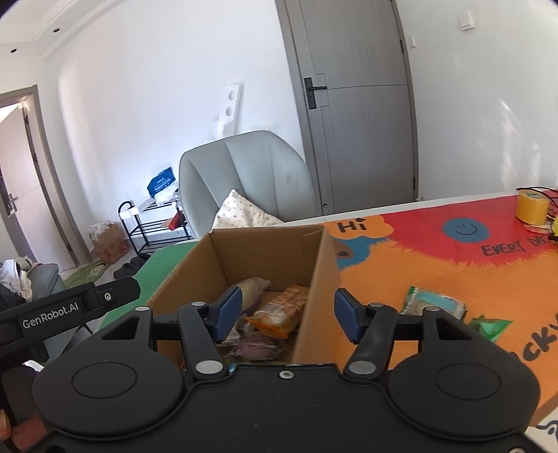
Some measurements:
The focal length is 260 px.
### Camera-to-pixel (156, 81) range, in metres? Round it. Tell me briefly.
It's 1.6 m away.

### which is nearer, pixel (290, 153) or pixel (352, 178)
Tell me briefly.
Pixel (290, 153).

### Tell me the distance from the viewpoint to pixel (118, 259). [metres] Round it. Tell me briefly.
2.1 m from the camera.

### What is the range offset of pixel (97, 90) behind pixel (294, 240), in metres? Round it. Tell me briefly.
My estimate is 1.3 m.

### How far from the camera would you say pixel (87, 130) is, in metres? Round it. Tell me briefly.
That's 1.8 m.

### Estimate the distance that separates pixel (118, 259) and pixel (87, 130). [metres] Round it. Tell me briefly.
Straight line: 1.3 m.

### Tell me the distance between pixel (294, 240) and pixel (290, 153). [metres] Round it. Tell me briefly.
It's about 0.7 m.

